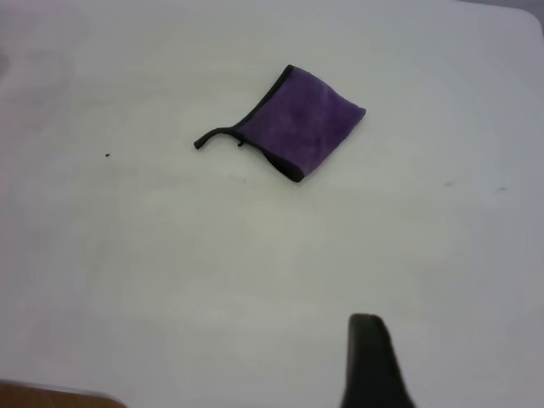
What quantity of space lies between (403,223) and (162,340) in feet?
0.870

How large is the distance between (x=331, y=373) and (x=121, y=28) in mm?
495

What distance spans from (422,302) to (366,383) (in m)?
0.423

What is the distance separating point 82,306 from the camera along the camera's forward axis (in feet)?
1.566

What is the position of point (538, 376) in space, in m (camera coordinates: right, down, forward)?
(0.239, 0.148, 0.460)

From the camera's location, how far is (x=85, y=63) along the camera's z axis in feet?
2.079

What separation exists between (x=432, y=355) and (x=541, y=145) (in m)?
0.291

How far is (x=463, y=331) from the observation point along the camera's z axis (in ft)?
1.572

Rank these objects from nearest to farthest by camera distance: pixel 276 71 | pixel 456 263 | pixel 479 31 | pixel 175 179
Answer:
pixel 456 263, pixel 175 179, pixel 276 71, pixel 479 31

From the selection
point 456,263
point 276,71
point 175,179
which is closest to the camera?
point 456,263

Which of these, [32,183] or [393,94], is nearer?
[32,183]

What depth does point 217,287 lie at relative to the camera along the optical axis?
0.491m

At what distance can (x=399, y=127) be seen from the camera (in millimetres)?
602

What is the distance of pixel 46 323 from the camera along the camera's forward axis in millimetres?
468

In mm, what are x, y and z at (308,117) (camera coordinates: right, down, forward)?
(48, -104, 591)

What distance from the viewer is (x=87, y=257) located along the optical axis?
0.502 m

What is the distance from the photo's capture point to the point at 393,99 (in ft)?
2.046

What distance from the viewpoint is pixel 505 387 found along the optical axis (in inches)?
17.89

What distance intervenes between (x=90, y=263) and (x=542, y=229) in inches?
17.94

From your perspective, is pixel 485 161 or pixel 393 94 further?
pixel 393 94

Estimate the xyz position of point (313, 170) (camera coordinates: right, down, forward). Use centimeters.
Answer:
(5.0, -4.1, 55.8)

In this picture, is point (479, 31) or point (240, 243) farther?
point (479, 31)

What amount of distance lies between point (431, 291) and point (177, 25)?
17.92 inches
